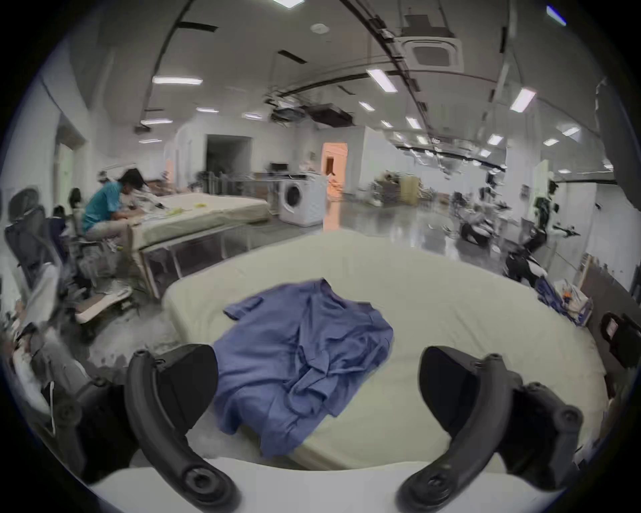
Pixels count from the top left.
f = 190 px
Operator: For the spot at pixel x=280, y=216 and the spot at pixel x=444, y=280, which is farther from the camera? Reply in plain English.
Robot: The spot at pixel x=280, y=216.
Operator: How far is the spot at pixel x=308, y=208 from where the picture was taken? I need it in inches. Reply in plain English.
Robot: It's 113.6 in away.
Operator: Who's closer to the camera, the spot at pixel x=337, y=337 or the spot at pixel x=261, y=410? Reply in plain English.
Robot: Pretty sure it's the spot at pixel x=261, y=410.
